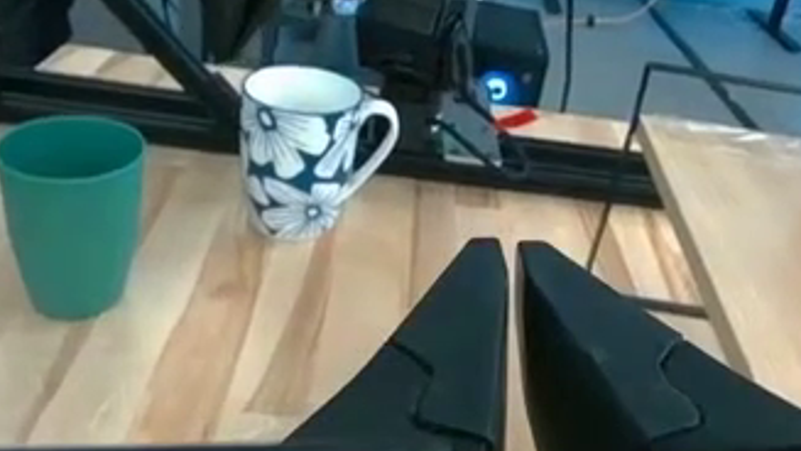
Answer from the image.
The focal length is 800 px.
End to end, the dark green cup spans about 11.9 cm.
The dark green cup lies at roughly 47.6 cm from the camera.
